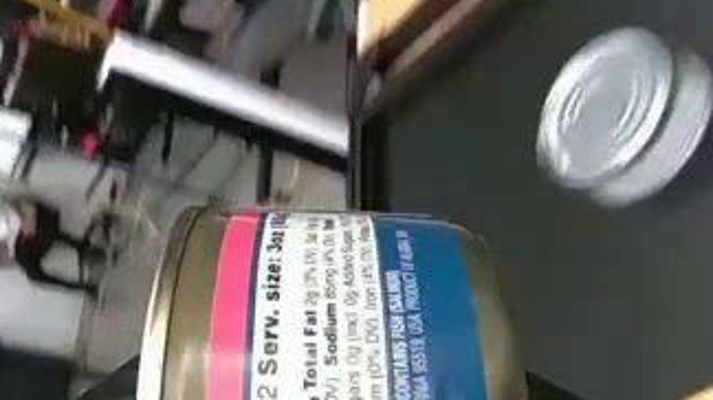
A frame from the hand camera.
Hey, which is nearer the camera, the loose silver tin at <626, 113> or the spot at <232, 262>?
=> spot at <232, 262>
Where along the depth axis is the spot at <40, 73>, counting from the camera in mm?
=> 2330
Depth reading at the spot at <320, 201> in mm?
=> 2766
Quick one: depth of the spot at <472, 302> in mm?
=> 89
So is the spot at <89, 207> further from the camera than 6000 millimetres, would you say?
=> no
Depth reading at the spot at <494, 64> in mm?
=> 558
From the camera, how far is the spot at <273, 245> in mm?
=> 93
